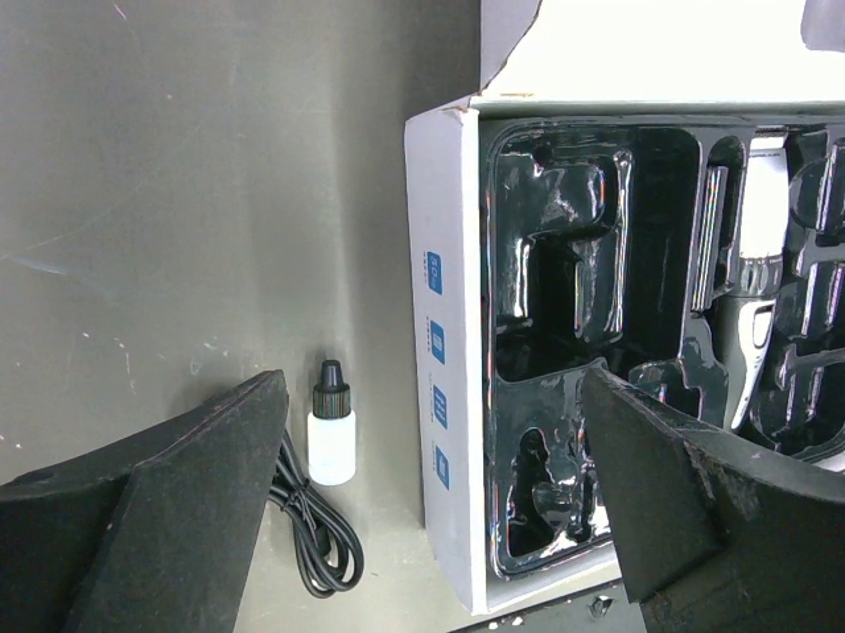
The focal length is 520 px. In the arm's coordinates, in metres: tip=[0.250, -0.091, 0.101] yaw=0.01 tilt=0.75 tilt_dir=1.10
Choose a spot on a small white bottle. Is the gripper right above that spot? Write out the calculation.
Small white bottle: at (333, 416)
Going straight down, the gripper lands at: (356, 321)
Offset right in the image: about -0.014 m
Offset up in the image: about -0.036 m
Image right, in the arm's axes = (cos(yaw), sin(yaw)) = (cos(0.01), sin(0.01)) = (1.000, 0.010)
Image up, in the arm's axes = (-sin(yaw), cos(yaw)) = (-0.010, 1.000)
Move = offset right * image right + offset up * image up = -0.014 * (1.000, 0.010) + (-0.036) * (-0.010, 1.000) = (-0.014, -0.036) m
Target = tip + move = (0.250, -0.091) + (-0.014, -0.036) = (0.236, -0.127) m
Distance to move = sqrt((-0.014)^2 + (-0.036)^2) = 0.039 m
Lined up (within 0.02 m)? 0.039 >= 0.02, so no
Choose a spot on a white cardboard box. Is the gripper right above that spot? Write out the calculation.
White cardboard box: at (556, 56)
Going straight down, the gripper lands at: (356, 321)
Offset right in the image: about 0.051 m
Offset up in the image: about 0.097 m
Image right, in the arm's axes = (cos(yaw), sin(yaw)) = (cos(0.01), sin(0.01)) = (1.000, 0.010)
Image up, in the arm's axes = (-sin(yaw), cos(yaw)) = (-0.010, 1.000)
Move = offset right * image right + offset up * image up = 0.051 * (1.000, 0.010) + 0.097 * (-0.010, 1.000) = (0.050, 0.098) m
Target = tip + move = (0.250, -0.091) + (0.050, 0.098) = (0.300, 0.007) m
Distance to move = sqrt(0.050^2 + 0.098^2) = 0.110 m
Lined up (within 0.02 m)? 0.110 >= 0.02, so no
